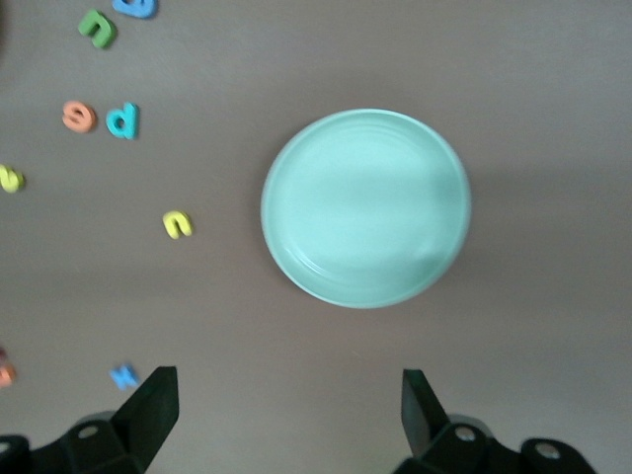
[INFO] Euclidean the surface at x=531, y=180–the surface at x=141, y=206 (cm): 40
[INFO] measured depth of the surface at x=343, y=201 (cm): 39
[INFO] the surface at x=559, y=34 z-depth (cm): 34
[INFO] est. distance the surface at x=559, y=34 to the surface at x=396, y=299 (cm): 29
